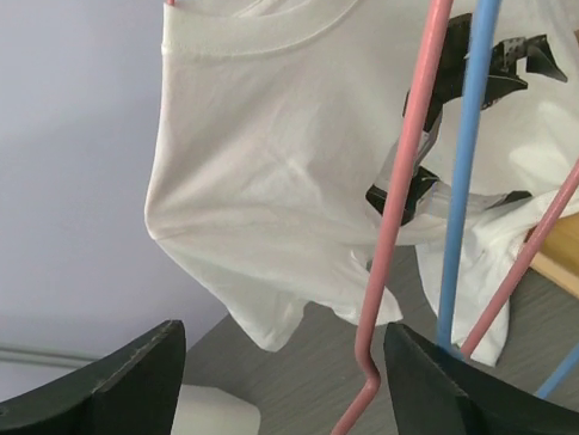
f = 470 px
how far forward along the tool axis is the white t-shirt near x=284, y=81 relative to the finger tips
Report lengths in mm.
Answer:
234 millimetres.
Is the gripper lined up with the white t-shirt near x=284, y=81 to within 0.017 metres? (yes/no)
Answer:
No.
